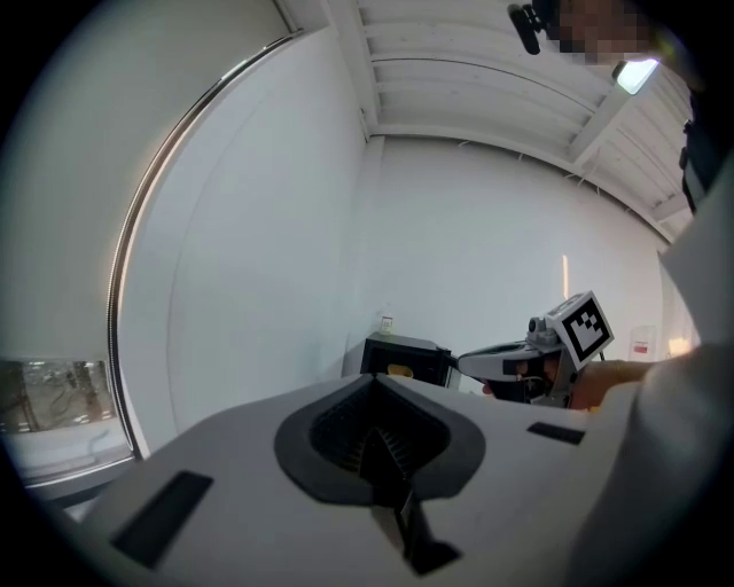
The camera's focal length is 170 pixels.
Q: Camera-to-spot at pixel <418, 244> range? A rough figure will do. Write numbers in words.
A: one hundred nineteen centimetres
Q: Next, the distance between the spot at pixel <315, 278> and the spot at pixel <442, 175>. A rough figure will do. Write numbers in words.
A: one hundred thirty centimetres
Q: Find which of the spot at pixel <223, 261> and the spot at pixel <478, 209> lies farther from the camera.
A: the spot at pixel <478, 209>
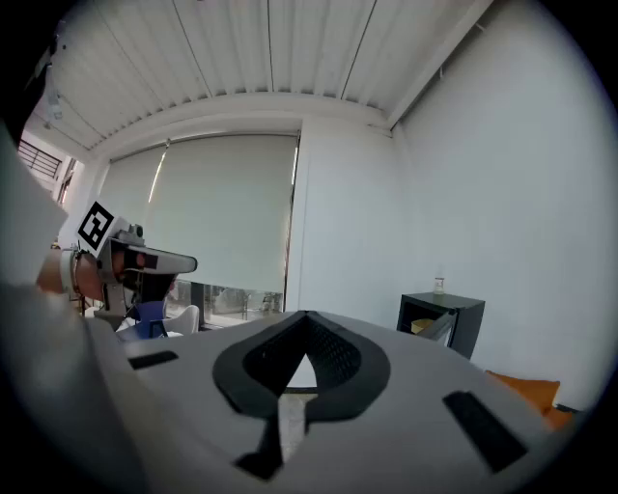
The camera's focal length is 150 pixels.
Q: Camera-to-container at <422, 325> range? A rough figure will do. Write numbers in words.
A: sixty-five centimetres
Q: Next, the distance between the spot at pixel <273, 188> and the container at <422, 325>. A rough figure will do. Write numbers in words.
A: one hundred fifty-one centimetres
